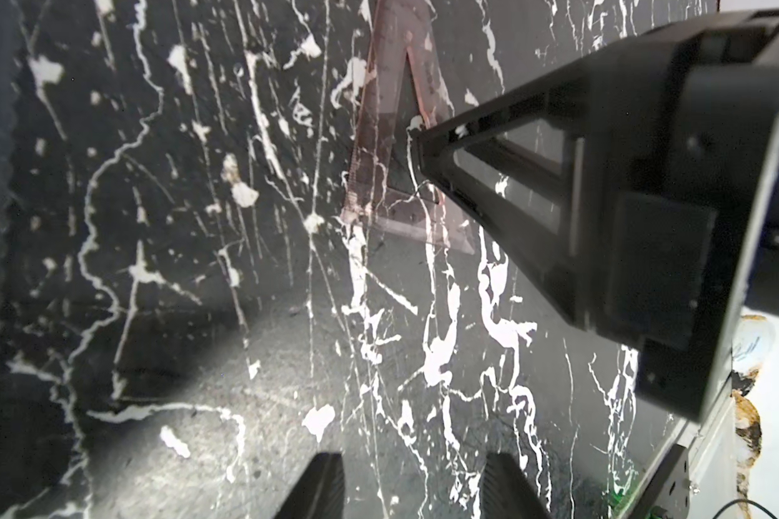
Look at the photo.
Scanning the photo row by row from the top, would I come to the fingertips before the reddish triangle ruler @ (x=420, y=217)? No.
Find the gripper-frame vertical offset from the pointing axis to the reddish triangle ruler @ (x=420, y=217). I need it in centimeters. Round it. It's 2 centimeters up.
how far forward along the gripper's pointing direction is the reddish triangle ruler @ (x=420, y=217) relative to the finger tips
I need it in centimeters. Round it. Looks like 9 centimeters.
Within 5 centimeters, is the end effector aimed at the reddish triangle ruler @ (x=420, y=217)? yes
